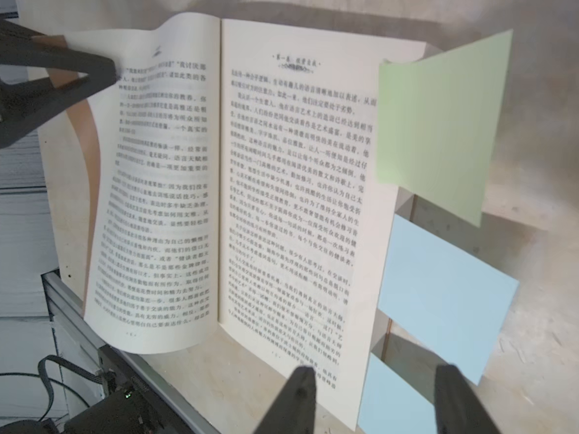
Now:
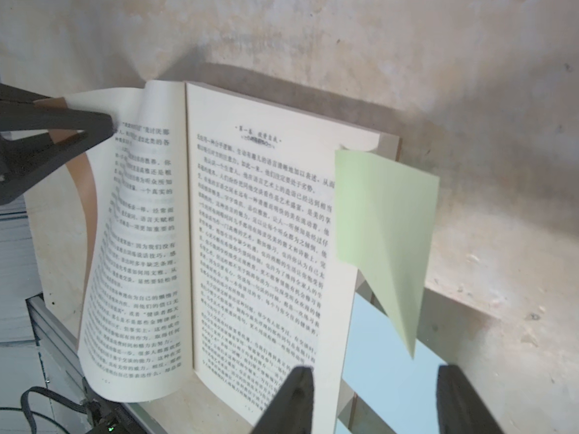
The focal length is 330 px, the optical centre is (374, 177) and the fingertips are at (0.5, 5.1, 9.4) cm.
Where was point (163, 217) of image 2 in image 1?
[197, 156]
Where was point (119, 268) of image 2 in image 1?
[148, 212]
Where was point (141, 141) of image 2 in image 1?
[174, 77]
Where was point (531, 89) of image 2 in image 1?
out of view
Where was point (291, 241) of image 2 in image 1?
[327, 169]
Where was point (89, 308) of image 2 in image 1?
[101, 262]
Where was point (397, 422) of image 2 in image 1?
[435, 347]
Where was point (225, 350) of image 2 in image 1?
[253, 295]
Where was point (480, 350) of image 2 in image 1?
[525, 266]
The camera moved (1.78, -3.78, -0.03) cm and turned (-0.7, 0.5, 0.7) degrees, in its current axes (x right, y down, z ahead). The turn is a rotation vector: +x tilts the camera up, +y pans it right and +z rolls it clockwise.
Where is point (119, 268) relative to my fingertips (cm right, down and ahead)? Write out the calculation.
In image 1: (148, 212)
Lens distortion: small
Corrected for the turn = (148, 212) rotated by (0.7, -0.5, -0.7) degrees = (144, 211)
Shift in y = 211 − 268 = -57 px
Pixels from centre = 211 − 177 = 34 px
Depth = (focal length × move down − pixels from centre × move ahead) / shift = (330 × (-3.78) − 34 × (-0.03)) / (-57) = (-1247.4 − (-1.02)) / (-57) = -1246.38 / (-57) = 21.9 cm
Right of the camera ≈ -16.9 cm
Down from the camera ≈ 5.6 cm
Offset = (right, down, depth) − fingertips = (-16.9, 5.6, 21.9) − (0.5, 5.1, 9.4) = (-17.4, 0.5, 12.5) cm
Between the fingers? no
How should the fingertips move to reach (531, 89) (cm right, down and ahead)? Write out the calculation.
In image 1: out of view, so can't triangulate
Depth ≈ 11.9 cm
Right of the camera ≈ 5.7 cm
Down from the camera ≈ -2.9 cm
Offset = (right, down, depth) − fingertips = (5.7, -2.9, 11.9) − (0.5, 5.1, 9.4) = (5.2, -8.0, 2.5) cm
Between the fingers? no
